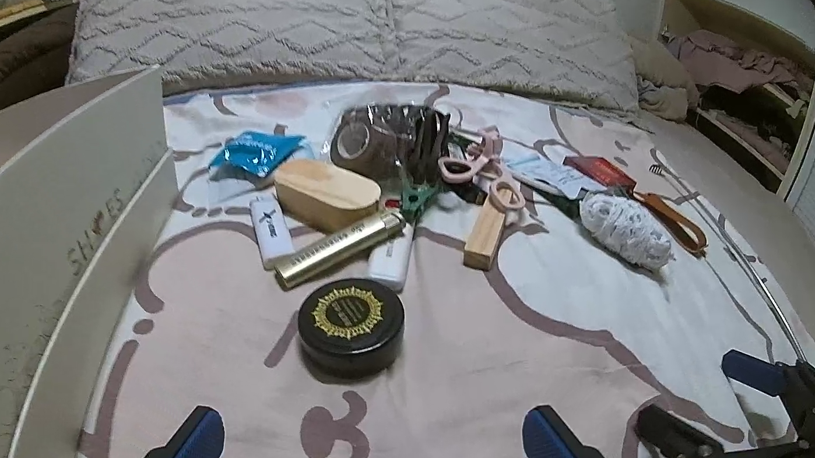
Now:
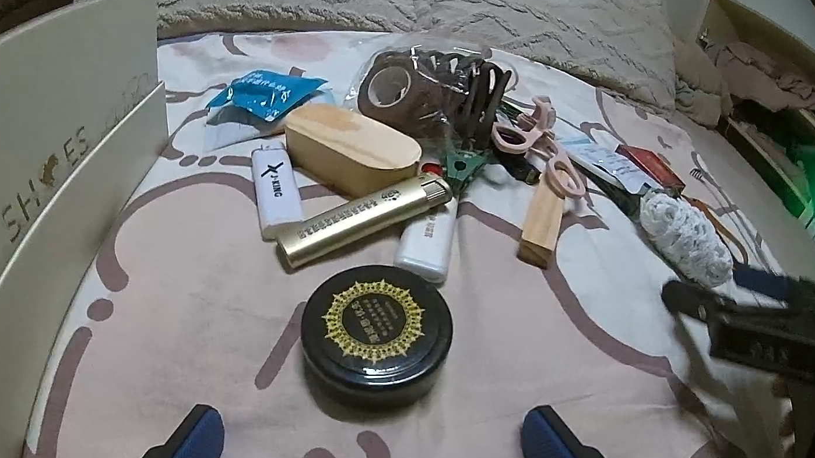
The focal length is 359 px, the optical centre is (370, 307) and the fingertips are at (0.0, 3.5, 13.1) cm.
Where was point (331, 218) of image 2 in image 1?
[314, 249]
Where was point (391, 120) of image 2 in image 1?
[357, 167]
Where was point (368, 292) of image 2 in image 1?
[342, 295]
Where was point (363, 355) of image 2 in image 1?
[341, 334]
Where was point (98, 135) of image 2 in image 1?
[129, 195]
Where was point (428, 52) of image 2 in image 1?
[384, 106]
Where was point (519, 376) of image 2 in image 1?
[464, 349]
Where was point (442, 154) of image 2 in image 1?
[400, 190]
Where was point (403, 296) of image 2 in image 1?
[367, 296]
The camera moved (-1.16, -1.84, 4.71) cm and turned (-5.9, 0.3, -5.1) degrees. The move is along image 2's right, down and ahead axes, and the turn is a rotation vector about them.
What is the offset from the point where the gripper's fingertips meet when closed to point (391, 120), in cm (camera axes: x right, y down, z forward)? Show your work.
In image 1: (357, 167)
Lens distortion: significant, but it mostly cancels in the depth
Without the rotation = (357, 167) rotated by (5.9, -0.3, 5.1) degrees = (369, 122)
Parallax in x = 369 - 391 = -22 px
Pixels from centre = 369 - 370 = -1 px
Depth = (focal length · move right - pixels from centre · move ahead) / parallax = (359 · (-1.16) - (-1) · 4.71) / (-22) = (-416.44 - (-4.71)) / (-22) = -411.73 / (-22) = 18.7 cm
Right of the camera ≈ 1.2 cm
Down from the camera ≈ -10.8 cm
Offset = (right, down, depth) - fingertips = (1.2, -10.8, 18.7) - (0.0, 3.5, 13.1) = (1.2, -14.3, 5.6) cm
Between the fingers? no
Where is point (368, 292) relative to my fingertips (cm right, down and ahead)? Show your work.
In image 1: (342, 295)
Lens distortion: small
Without the rotation = (342, 295) rotated by (5.9, -0.3, 5.1) degrees = (343, 255)
Parallax in y = 255 - 292 = -37 px
Pixels from centre = 255 - 307 = -52 px
Depth = (focal length · move down - pixels from centre · move ahead) / parallax = (359 · (-1.84) - (-52) · 4.71) / (-37) = (-660.56 - (-244.92)) / (-37) = -415.64 / (-37) = 11.2 cm
Right of the camera = (x - centre x) · depth / focal length = (368 - 370) · 11.2 / 359 = -0.1 cm
Down from the camera = (y - centre y) · depth / focal length = (292 - 307) · 11.2 / 359 = -0.5 cm
Offset = (right, down, depth) - fingertips = (-0.1, -0.5, 11.2) - (0.0, 3.5, 13.1) = (-0.1, -4.0, -1.9) cm
Between the fingers? no
